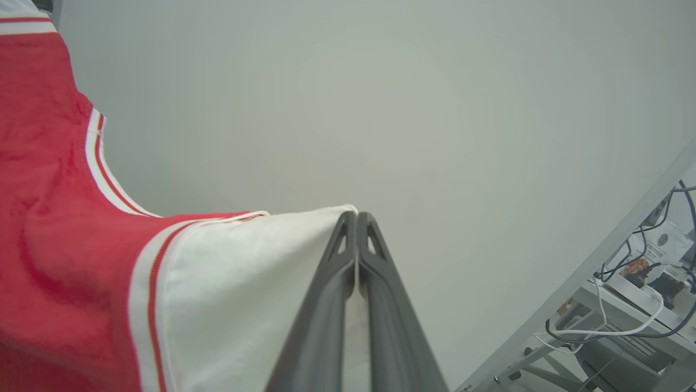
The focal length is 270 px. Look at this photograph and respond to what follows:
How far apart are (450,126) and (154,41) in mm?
584

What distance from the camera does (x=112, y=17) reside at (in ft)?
1.686

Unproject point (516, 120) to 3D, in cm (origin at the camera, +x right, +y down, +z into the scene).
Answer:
(23.7, -10.5, 36.7)

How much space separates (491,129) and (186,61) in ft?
1.838

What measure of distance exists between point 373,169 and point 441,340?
1.044ft

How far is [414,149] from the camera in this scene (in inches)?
16.16

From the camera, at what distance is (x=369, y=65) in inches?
16.02

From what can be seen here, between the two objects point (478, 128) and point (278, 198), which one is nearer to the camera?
point (478, 128)

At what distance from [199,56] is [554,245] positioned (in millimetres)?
687

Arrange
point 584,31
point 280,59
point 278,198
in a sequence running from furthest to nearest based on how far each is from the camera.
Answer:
point 278,198 > point 280,59 > point 584,31

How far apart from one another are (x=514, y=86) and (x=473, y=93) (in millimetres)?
53

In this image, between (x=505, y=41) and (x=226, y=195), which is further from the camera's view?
(x=226, y=195)

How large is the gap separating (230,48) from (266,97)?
114 mm

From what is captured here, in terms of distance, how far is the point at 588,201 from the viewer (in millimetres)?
364

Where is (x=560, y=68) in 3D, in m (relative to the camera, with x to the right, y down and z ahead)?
(0.281, -0.167, 0.338)

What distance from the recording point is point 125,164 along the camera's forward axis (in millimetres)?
599

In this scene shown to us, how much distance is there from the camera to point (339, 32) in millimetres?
403

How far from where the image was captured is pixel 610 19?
1.016 ft

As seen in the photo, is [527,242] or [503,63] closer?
[503,63]

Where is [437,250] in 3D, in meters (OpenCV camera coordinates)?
(0.147, 0.089, 0.431)

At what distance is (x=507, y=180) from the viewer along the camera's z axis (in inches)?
15.20

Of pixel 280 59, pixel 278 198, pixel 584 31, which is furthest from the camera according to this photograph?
pixel 278 198

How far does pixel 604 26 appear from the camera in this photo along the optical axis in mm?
314
